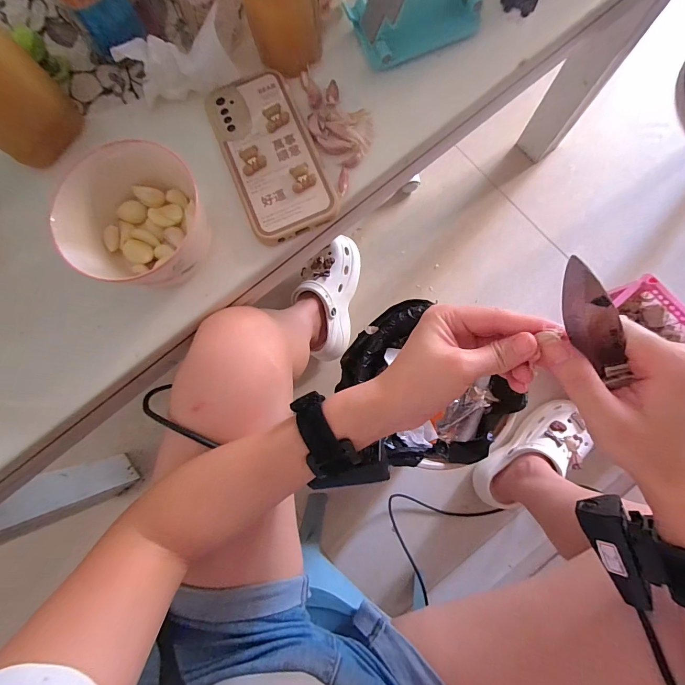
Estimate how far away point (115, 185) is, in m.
0.260
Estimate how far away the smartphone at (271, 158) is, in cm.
31.6
